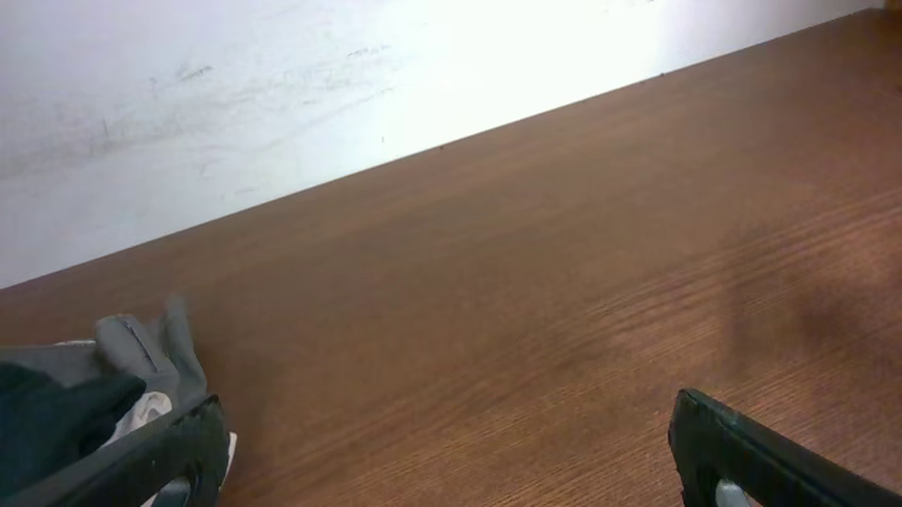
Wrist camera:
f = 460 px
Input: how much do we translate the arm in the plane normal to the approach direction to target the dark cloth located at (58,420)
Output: 7.8 inches left and 4.1 inches down
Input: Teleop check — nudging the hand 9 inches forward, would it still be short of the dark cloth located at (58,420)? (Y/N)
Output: N
